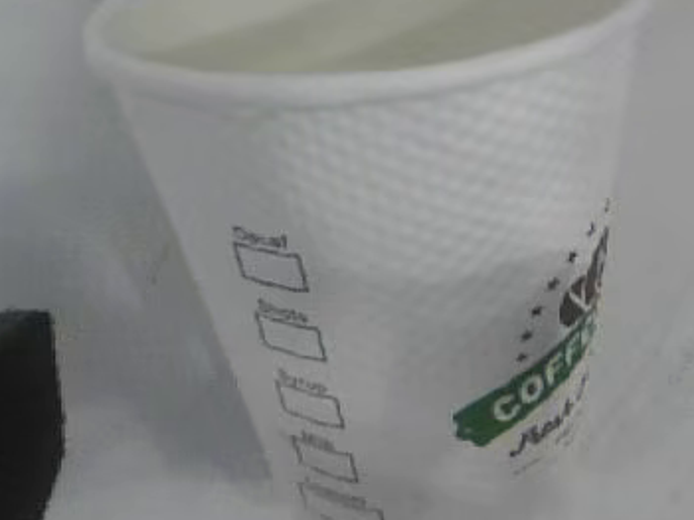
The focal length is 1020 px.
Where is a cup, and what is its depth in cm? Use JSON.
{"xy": [382, 287], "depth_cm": 14.4}
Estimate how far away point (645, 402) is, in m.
0.234
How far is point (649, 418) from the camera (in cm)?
23.6
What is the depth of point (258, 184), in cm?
13.7
